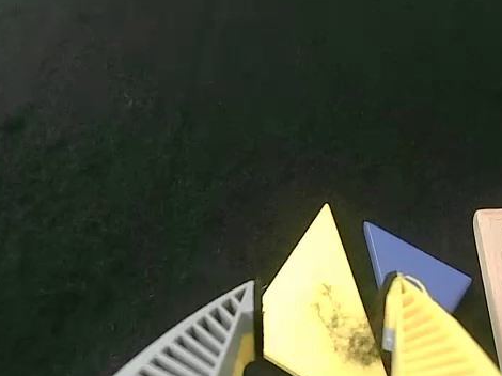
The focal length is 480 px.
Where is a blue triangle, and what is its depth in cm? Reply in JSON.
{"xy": [393, 254], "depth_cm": 18.3}
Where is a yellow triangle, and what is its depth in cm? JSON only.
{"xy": [317, 329], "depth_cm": 17.4}
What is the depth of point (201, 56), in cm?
28.5
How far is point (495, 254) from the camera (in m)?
0.19
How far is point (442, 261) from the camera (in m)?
0.19
